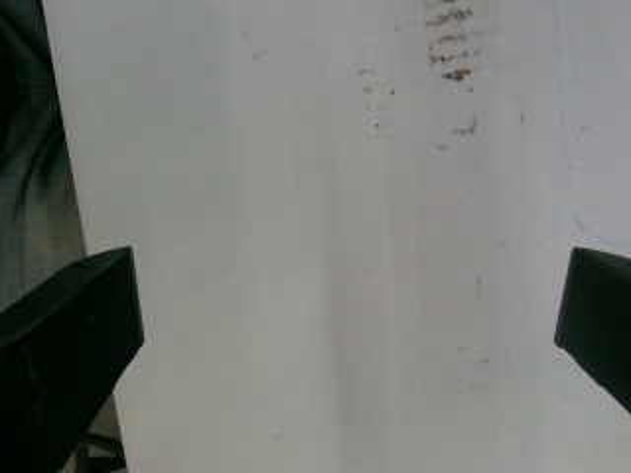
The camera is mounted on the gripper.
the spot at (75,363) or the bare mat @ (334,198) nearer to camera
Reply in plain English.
It looks like the spot at (75,363) is nearer.
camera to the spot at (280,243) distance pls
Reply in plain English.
Estimated at 26.3 cm.
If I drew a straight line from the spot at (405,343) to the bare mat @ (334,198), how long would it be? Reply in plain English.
My estimate is 10.2 cm.
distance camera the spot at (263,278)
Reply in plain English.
Somewhere near 26.5 cm.
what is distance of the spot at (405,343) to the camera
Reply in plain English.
I'd estimate 27.1 cm.
